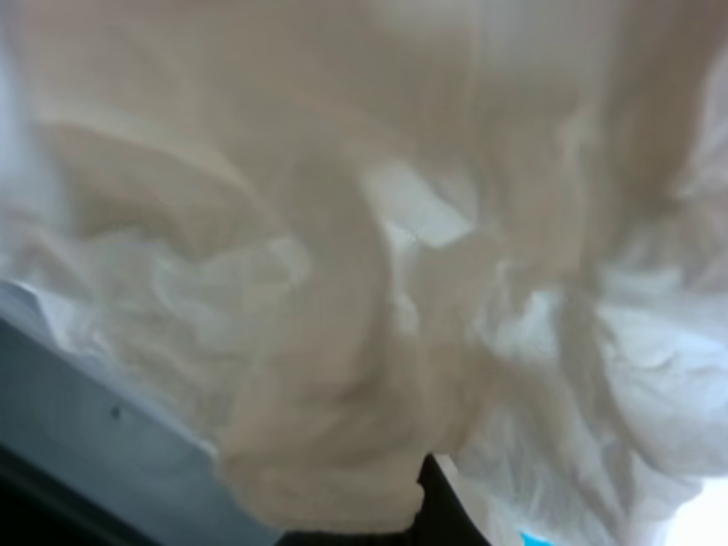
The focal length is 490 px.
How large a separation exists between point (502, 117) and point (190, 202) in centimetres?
13.8

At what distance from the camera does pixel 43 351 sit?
0.261m

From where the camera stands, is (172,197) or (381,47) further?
(172,197)

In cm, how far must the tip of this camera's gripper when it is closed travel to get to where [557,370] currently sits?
15.6

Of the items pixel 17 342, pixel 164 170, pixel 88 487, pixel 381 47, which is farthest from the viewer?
pixel 88 487

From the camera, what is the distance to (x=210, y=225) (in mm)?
220

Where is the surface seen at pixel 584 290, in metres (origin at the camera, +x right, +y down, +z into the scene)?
(0.100, 0.008, 0.217)

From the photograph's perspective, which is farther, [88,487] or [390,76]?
[88,487]

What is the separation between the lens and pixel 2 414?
0.278 m

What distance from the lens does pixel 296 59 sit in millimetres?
198

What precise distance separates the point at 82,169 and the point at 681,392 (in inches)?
11.33

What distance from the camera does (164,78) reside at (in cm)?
20.4

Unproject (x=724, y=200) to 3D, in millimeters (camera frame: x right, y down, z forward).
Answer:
(150, -30, 196)

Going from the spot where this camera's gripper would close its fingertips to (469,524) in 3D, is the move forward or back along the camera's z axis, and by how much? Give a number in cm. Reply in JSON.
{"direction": "back", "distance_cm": 3.6}

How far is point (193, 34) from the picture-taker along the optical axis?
0.651 ft

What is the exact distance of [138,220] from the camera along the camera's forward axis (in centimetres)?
22.3

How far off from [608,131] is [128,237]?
0.704 feet

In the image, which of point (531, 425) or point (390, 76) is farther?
point (531, 425)

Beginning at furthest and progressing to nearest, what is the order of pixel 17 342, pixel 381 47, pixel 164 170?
1. pixel 17 342
2. pixel 164 170
3. pixel 381 47

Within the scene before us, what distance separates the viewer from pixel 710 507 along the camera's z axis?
23.8cm

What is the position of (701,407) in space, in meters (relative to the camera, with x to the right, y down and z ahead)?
(0.158, 0.063, 0.221)

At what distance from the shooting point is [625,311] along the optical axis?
0.708 ft

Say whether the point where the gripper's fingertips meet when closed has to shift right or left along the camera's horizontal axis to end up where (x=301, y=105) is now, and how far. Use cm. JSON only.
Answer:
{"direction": "left", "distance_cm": 2.9}

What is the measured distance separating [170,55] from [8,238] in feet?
0.371

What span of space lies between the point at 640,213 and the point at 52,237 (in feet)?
0.856

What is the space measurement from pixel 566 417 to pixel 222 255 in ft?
0.571

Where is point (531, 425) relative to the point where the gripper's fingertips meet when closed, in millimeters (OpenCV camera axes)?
(73, 36, 127)
